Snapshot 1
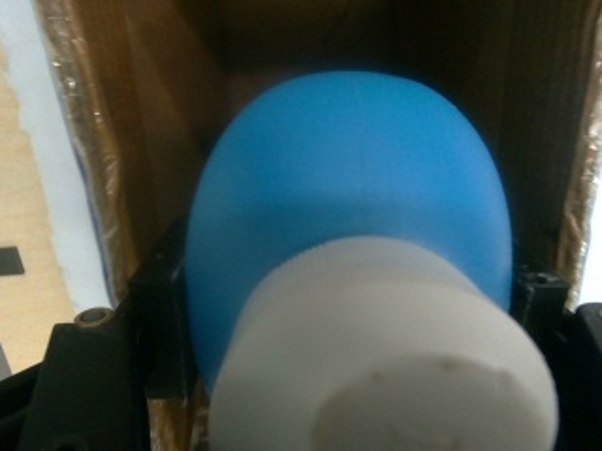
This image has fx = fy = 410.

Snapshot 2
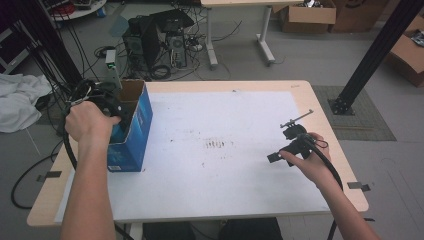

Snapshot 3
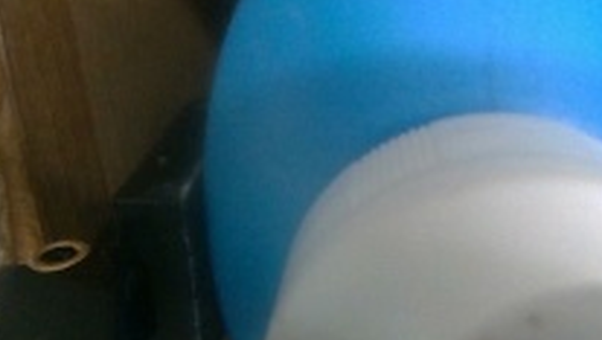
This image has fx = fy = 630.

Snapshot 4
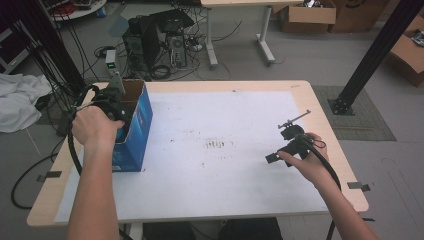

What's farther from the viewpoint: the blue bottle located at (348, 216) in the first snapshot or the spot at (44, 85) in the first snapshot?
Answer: The spot at (44, 85) in the first snapshot
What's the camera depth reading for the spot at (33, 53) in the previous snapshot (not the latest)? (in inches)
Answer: 3.1 in
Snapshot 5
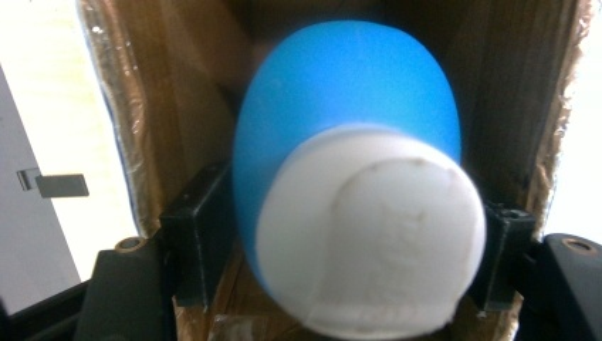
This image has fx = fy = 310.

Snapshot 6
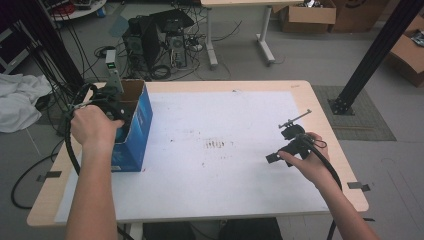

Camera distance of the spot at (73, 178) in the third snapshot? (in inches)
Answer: 3.1 in
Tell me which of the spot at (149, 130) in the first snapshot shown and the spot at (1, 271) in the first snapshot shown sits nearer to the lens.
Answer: The spot at (149, 130) in the first snapshot shown
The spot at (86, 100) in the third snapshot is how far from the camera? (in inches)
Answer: 3.6 in
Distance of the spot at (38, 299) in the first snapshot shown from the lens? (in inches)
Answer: 11.6 in
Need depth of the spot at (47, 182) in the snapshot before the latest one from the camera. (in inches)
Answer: 10.9 in
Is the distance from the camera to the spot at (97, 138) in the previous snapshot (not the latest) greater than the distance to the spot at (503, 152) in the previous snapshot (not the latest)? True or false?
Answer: True
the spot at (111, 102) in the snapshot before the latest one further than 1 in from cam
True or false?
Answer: True
